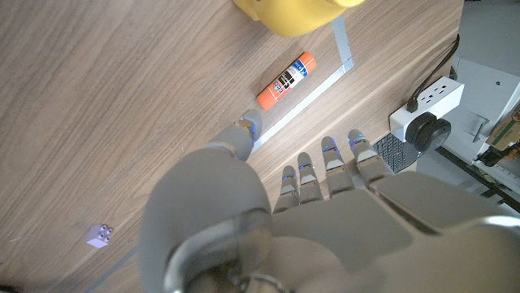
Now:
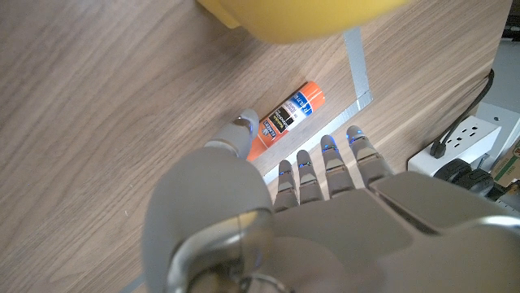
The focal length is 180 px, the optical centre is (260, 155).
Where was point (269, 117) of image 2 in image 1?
[278, 78]
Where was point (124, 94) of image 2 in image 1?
[188, 65]
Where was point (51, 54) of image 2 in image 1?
[153, 41]
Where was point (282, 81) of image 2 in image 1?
[286, 52]
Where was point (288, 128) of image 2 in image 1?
[291, 86]
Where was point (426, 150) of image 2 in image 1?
[404, 107]
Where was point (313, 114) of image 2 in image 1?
[309, 75]
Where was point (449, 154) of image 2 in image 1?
[421, 108]
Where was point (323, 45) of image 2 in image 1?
hidden
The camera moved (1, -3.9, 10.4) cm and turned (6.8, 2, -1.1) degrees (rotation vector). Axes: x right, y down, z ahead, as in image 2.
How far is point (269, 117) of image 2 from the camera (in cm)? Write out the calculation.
Match in image 1: (278, 78)
Lens distortion: small, but non-square pixels can throw off triangulation
Depth by eye: about 19.8 cm
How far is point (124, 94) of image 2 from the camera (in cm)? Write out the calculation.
Match in image 1: (188, 65)
Lens distortion: small, but non-square pixels can throw off triangulation
Depth by eye: about 15.5 cm
